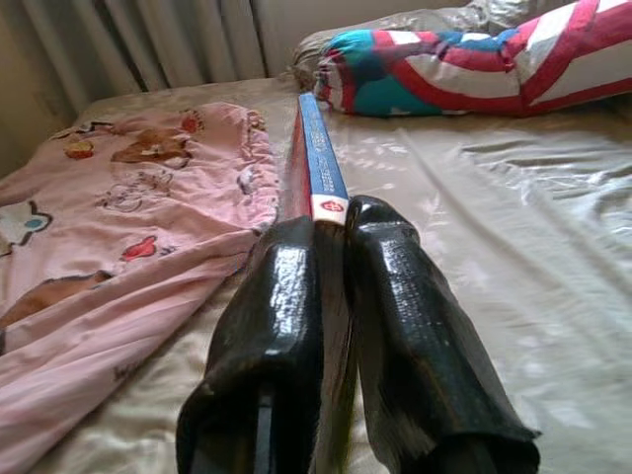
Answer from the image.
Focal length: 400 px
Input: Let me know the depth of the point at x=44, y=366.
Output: 0.460 meters
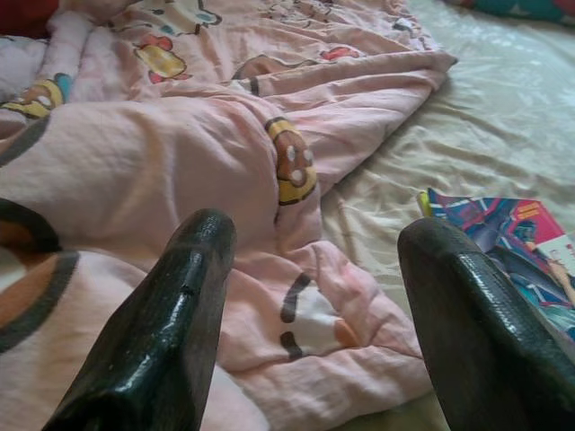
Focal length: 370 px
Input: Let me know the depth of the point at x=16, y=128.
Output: 0.294 meters
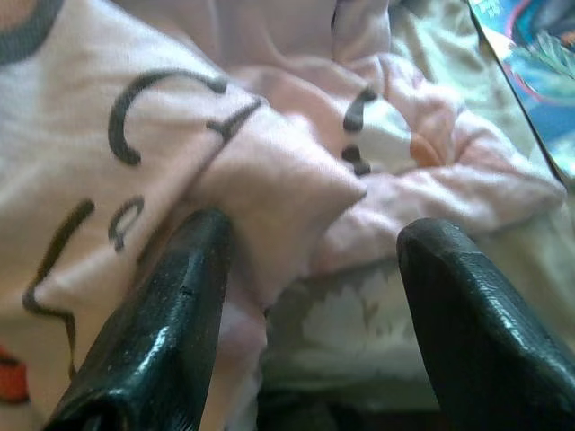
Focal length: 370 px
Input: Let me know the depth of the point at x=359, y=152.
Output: 0.201 meters
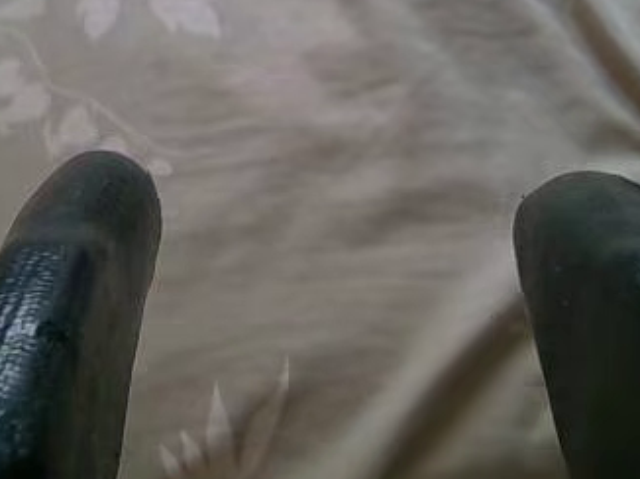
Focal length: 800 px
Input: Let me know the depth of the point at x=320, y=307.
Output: 0.312 meters
